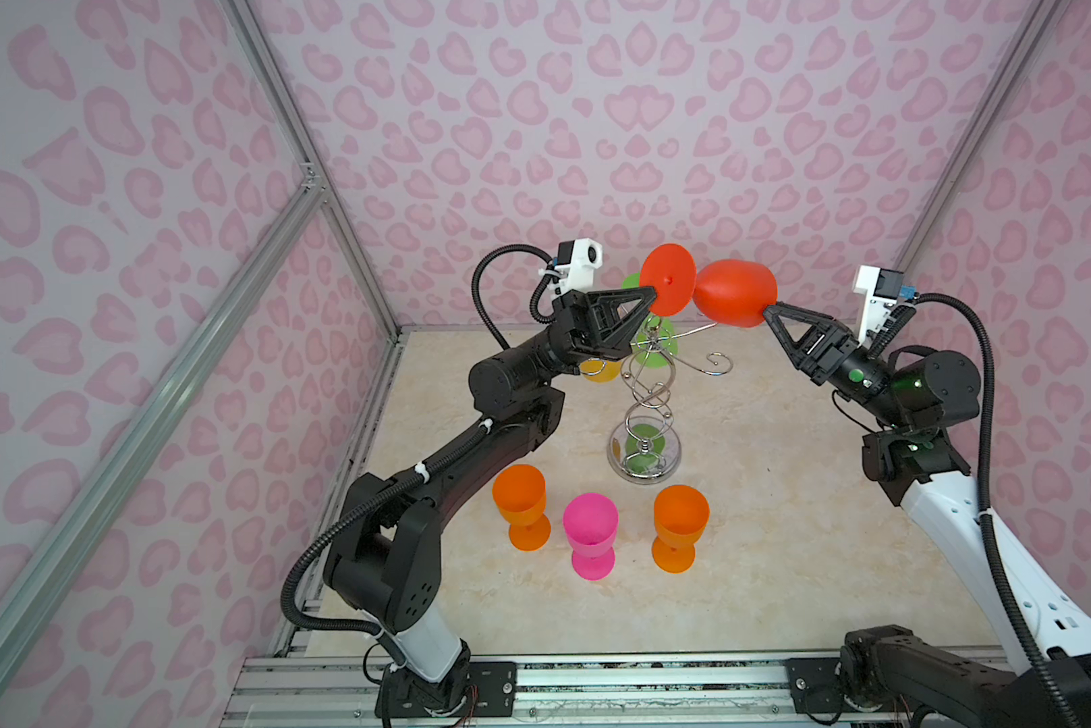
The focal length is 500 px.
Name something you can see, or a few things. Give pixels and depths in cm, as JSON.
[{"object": "pink wine glass", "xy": [592, 537], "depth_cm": 73.0}]
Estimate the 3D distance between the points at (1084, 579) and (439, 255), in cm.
125.8
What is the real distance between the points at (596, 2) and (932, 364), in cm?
70.5
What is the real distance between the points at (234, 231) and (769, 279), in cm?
78.6
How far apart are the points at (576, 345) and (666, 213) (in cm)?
59.5
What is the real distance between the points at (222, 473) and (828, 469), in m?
1.027
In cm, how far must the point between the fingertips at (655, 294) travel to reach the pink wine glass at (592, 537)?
38.1
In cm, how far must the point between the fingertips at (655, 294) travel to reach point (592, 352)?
9.8
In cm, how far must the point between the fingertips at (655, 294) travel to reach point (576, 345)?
10.1
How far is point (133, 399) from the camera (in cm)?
60.4
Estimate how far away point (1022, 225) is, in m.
0.834
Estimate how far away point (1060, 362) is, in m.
0.774
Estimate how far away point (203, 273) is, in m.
0.707
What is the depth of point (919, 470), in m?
0.531
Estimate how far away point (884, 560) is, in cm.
87.3
